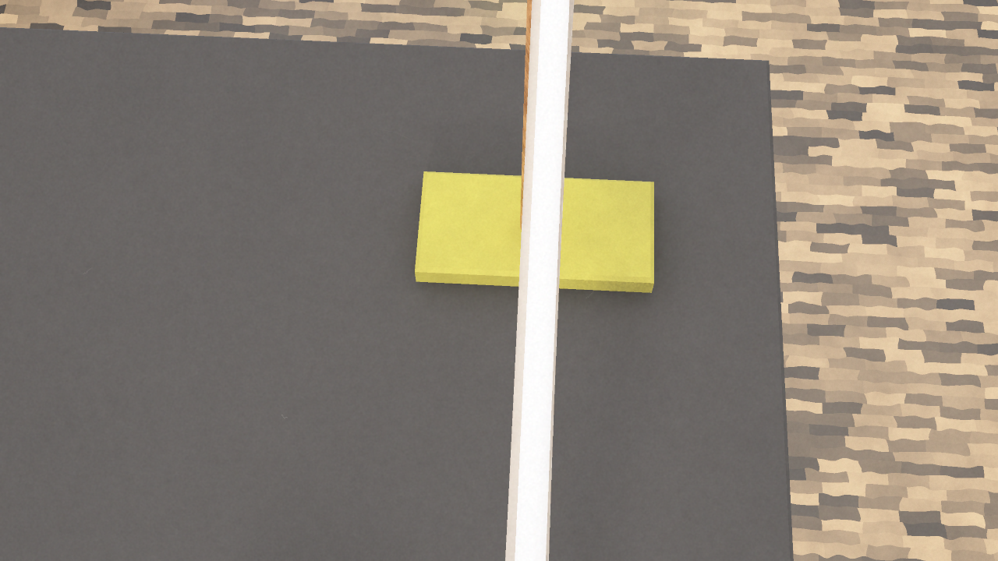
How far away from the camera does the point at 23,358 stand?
58.5cm

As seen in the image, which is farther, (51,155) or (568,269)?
(51,155)

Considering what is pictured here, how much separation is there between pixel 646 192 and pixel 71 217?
28.7cm

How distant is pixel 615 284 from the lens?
23.29 inches

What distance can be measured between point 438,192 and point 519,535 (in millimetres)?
365

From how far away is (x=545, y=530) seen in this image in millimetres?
257

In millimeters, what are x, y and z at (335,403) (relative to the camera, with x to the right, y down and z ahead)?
(-76, 58, 576)

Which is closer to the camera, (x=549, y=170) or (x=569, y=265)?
(x=549, y=170)

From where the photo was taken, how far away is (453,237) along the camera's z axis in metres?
0.60

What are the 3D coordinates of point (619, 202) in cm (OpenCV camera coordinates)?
(5.9, -3.8, 60.4)

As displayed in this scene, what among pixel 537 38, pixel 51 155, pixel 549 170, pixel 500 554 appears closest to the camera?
pixel 549 170

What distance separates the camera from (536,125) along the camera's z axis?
278mm

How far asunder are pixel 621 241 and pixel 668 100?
0.317 ft

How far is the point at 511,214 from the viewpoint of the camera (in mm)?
601

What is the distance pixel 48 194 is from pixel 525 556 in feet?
1.47

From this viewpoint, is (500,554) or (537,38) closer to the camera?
(537,38)

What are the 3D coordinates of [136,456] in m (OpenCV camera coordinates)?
(-0.166, 0.081, 0.565)

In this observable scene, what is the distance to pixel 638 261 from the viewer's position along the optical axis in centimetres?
59.0

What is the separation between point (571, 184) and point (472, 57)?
0.10 metres

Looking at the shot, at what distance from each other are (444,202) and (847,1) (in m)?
1.17

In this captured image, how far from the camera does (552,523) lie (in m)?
0.55

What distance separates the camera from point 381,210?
619 millimetres

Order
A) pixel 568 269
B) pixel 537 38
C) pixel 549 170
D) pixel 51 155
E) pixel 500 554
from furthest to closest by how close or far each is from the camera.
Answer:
pixel 51 155 > pixel 568 269 > pixel 500 554 > pixel 537 38 > pixel 549 170
